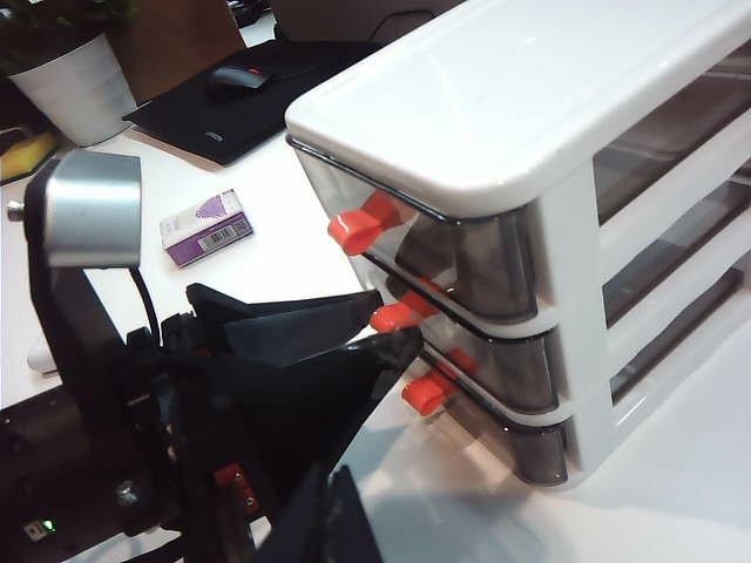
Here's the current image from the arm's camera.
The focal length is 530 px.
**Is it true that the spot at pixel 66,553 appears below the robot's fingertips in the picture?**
yes

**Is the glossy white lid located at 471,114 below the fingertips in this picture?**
no

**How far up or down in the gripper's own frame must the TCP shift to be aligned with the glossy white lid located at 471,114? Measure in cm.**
3.7 cm up

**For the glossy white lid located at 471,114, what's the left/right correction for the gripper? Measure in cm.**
3.5 cm to the right

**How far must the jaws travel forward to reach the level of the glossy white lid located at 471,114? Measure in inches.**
about 4.5 in

